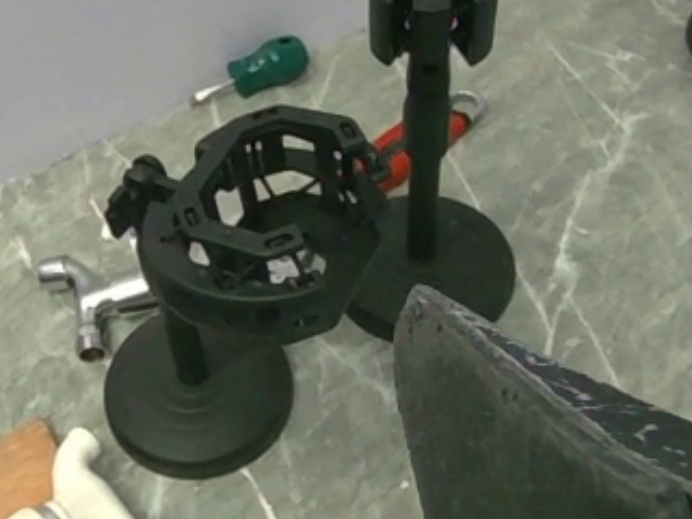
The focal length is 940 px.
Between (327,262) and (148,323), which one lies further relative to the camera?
(148,323)

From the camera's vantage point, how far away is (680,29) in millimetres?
740

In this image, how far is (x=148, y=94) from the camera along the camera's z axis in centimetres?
68.6

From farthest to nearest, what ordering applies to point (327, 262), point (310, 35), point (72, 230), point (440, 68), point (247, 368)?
point (310, 35) > point (72, 230) > point (247, 368) > point (440, 68) > point (327, 262)

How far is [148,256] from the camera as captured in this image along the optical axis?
36.8 cm

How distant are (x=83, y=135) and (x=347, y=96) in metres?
0.20

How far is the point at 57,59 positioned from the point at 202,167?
30.3 cm

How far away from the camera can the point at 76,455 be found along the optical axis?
48.7cm

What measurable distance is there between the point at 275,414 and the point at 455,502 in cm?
40.8

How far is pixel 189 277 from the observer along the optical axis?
1.173ft

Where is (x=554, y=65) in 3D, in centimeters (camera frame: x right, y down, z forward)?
(14.9, -14.4, 72.0)

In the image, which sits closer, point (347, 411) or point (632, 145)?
point (347, 411)

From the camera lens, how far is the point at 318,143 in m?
0.40

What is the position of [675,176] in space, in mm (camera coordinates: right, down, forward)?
(206, -55, 648)

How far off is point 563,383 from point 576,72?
639 mm

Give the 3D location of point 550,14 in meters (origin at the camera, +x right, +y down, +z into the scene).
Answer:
(0.155, -0.193, 0.760)

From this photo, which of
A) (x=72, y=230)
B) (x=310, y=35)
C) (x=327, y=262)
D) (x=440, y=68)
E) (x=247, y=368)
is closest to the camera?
(x=327, y=262)

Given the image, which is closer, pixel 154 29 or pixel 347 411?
pixel 347 411

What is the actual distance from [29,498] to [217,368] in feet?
0.41

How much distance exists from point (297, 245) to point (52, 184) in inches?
14.90

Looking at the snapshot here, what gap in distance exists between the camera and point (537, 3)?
769 millimetres

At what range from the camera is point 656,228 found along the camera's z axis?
0.62m

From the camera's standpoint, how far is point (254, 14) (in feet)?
2.27
